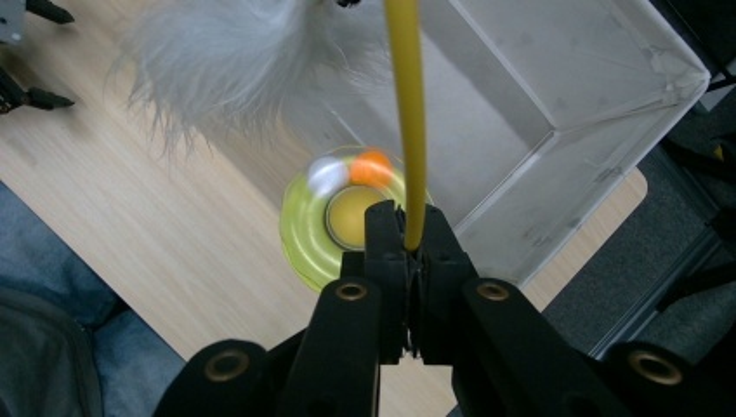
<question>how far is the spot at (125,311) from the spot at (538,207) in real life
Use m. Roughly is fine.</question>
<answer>About 0.57 m, straight-line.</answer>
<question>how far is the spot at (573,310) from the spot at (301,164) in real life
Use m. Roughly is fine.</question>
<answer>About 1.10 m, straight-line.</answer>
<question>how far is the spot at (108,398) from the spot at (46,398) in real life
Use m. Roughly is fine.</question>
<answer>About 0.06 m, straight-line.</answer>
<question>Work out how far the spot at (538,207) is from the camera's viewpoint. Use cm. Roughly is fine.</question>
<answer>It's about 38 cm away.</answer>
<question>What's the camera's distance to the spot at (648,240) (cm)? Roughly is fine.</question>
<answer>About 124 cm.</answer>
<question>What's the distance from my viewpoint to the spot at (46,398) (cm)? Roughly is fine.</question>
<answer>Roughly 41 cm from the viewpoint.</answer>
